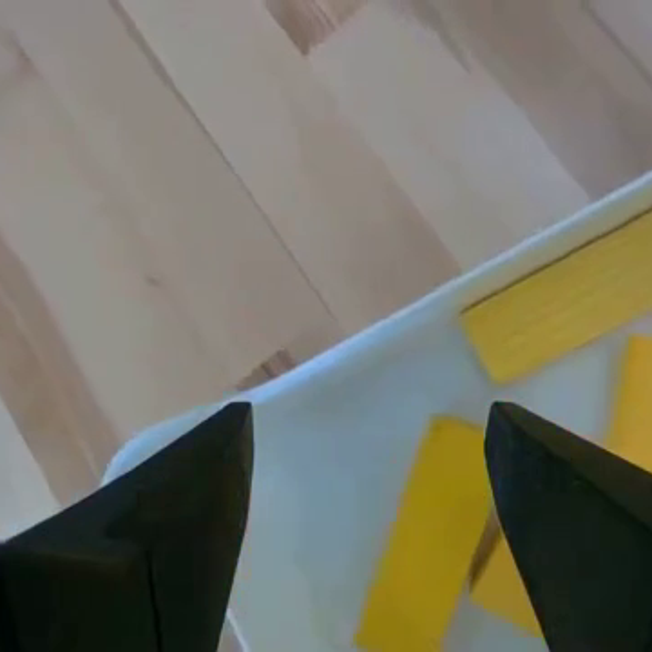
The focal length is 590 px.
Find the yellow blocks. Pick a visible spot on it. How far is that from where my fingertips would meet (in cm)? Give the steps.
Where the fingertips would meet: pixel (373, 429), depth ≈ 10.9 cm
Yellow blocks: pixel (600, 279), depth ≈ 17.2 cm
Forward = object depth - fingertip depth = 17.2 - 10.9 = 6.3 cm
Right of the fingertips ≈ 7.3 cm
Down from the fingertips ≈ -3.3 cm
Total distance = sqrt(forward^2 + right^2 + down^2) = sqrt(6.3^2 + 7.3^2 + (-3.3)^2) = 10.2 cm
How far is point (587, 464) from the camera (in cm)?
7.8
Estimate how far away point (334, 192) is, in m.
0.200
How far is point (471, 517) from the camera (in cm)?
17.0
